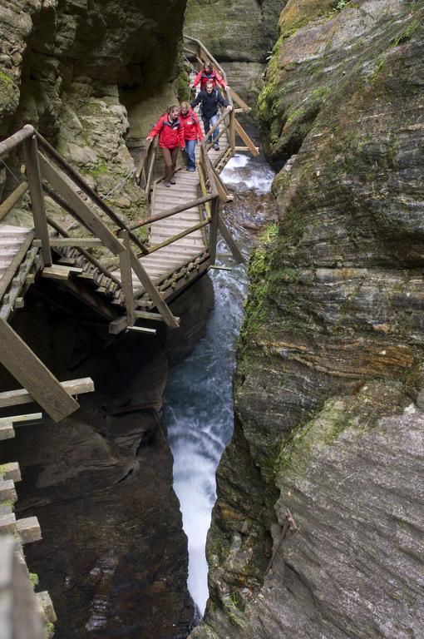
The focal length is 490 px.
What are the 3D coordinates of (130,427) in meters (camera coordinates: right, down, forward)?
(-1.41, 1.85, 8.40)

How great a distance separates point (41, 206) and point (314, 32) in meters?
5.70

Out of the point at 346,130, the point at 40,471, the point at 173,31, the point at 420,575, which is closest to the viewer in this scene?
the point at 420,575

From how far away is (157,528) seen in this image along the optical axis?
25.7ft

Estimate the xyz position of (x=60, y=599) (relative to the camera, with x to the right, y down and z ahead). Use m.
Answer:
(-2.11, 3.88, 6.77)

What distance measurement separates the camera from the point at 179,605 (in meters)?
7.55

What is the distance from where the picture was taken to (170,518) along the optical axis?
26.5 feet

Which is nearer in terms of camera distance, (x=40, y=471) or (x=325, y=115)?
(x=325, y=115)

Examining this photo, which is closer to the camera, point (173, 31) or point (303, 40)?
point (303, 40)

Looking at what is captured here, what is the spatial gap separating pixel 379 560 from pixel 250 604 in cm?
120

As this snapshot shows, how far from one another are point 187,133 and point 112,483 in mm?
6964

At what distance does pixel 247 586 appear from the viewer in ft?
14.1

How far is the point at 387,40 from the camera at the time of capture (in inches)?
192

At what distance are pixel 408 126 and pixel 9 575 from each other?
175 inches

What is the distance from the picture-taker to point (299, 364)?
15.0ft

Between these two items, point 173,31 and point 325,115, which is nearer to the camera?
point 325,115

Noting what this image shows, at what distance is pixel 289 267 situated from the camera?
4.90 meters

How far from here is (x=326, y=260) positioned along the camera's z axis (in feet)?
14.9

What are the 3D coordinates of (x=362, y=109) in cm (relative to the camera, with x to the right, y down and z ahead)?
(140, -194, 451)

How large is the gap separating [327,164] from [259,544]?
362cm

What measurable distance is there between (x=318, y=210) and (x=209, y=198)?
346cm

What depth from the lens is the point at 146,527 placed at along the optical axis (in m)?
7.73

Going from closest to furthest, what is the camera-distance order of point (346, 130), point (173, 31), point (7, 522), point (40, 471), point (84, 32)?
1. point (7, 522)
2. point (346, 130)
3. point (40, 471)
4. point (84, 32)
5. point (173, 31)
